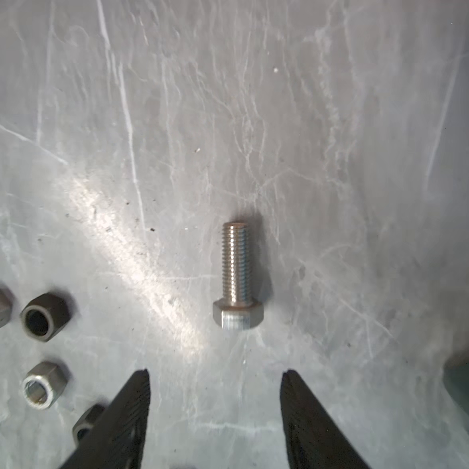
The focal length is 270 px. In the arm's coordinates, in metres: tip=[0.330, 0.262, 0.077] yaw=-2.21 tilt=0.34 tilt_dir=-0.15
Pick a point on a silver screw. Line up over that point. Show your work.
Silver screw: at (237, 310)
Spot straight below the gripper: (225, 326)
Gap right in the picture ≈ 0.006 m
Gap up in the picture ≈ 0.007 m
Picture right, in the arm's axes = (cos(yaw), sin(yaw)) = (cos(-2.21), sin(-2.21)) = (-0.597, -0.803)
Picture up, in the arm's axes = (-sin(yaw), cos(yaw)) = (0.803, -0.597)
Move = gap right · picture right + gap up · picture up = 0.006 · (-0.597, -0.803) + 0.007 · (0.803, -0.597) = (0.002, -0.009) m
Target = tip + move = (0.330, 0.262) + (0.002, -0.009) = (0.332, 0.253) m
Distance to move = √(0.002² + (-0.009)²) = 0.009 m
Lined up to begin with (within 0.02 m)? 0.009 < 0.02, so yes
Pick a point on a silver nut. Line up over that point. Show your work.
Silver nut: at (44, 385)
Spot straight below the gripper: (225, 326)
Gap right in the picture ≈ -0.119 m
Gap up in the picture ≈ -0.056 m
Picture right, in the arm's axes = (cos(yaw), sin(yaw)) = (cos(-2.21), sin(-2.21)) = (-0.597, -0.803)
Picture up, in the arm's axes = (-sin(yaw), cos(yaw)) = (0.803, -0.597)
Move = gap right · picture right + gap up · picture up = -0.119 · (-0.597, -0.803) + (-0.056) · (0.803, -0.597) = (0.026, 0.129) m
Target = tip + move = (0.330, 0.262) + (0.026, 0.129) = (0.356, 0.391) m
Distance to move = √(0.026² + 0.129²) = 0.132 m
Lined up to begin with (within 0.02 m)? 0.132 ≥ 0.02, so no
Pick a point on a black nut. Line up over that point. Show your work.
Black nut: at (46, 317)
Spot straight below the gripper: (225, 326)
Gap right in the picture ≈ -0.116 m
Gap up in the picture ≈ -0.014 m (measured parallel to the ground, though from here the point appears above the landing spot)
Picture right, in the arm's axes = (cos(yaw), sin(yaw)) = (cos(-2.21), sin(-2.21)) = (-0.597, -0.803)
Picture up, in the arm's axes = (-sin(yaw), cos(yaw)) = (0.803, -0.597)
Move = gap right · picture right + gap up · picture up = -0.116 · (-0.597, -0.803) + (-0.014) · (0.803, -0.597) = (0.058, 0.102) m
Target = tip + move = (0.330, 0.262) + (0.058, 0.102) = (0.388, 0.364) m
Distance to move = √(0.058² + 0.102²) = 0.117 m
Lined up to begin with (within 0.02 m)? 0.117 ≥ 0.02, so no
